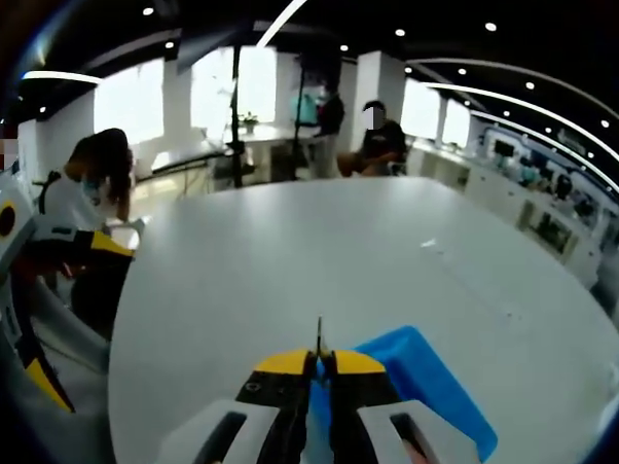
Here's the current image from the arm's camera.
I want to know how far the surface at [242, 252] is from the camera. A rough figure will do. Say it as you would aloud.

thirty-eight centimetres

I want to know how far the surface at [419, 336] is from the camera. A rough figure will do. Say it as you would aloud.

eighteen centimetres

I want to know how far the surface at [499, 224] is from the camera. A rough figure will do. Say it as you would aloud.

fifty-seven centimetres

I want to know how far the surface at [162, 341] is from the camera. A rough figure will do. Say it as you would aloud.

twenty-one centimetres

